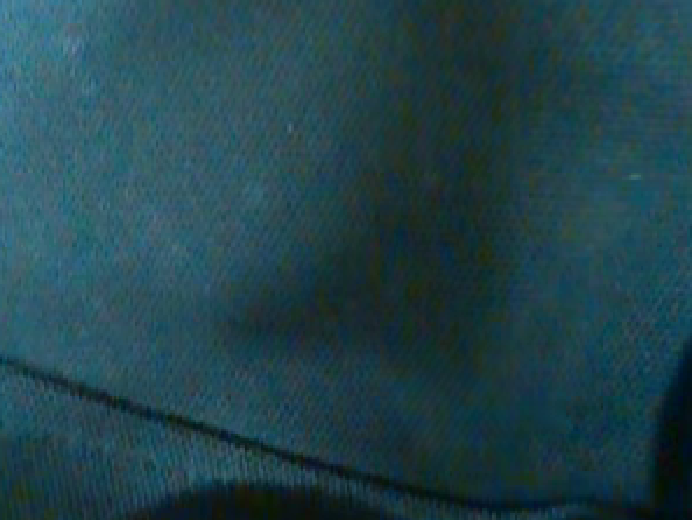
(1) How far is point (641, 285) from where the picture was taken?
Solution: Somewhere near 9.2 centimetres.
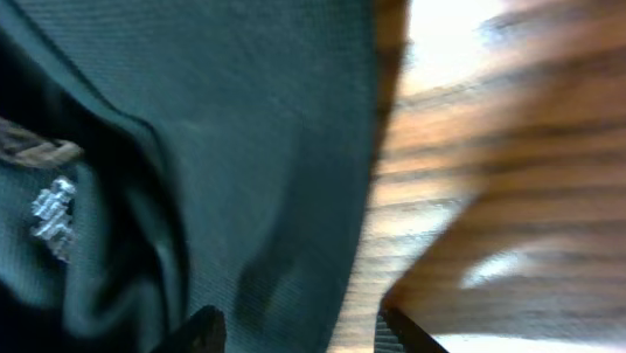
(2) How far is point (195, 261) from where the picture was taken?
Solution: Somewhere near 10.3 centimetres.
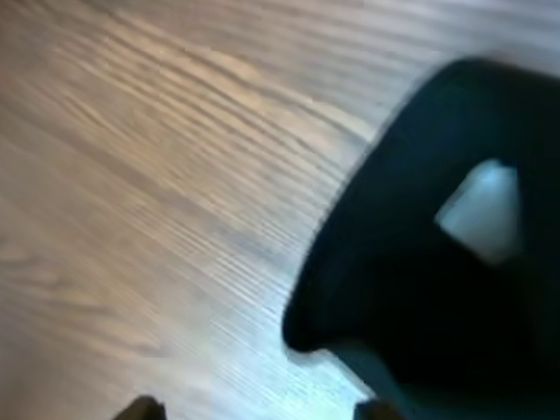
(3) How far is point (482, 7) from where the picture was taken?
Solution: Somewhere near 19.4 centimetres.
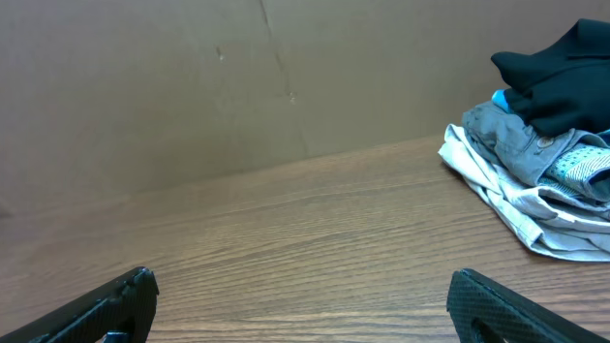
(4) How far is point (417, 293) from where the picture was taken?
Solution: Somewhere near 30.0 centimetres.
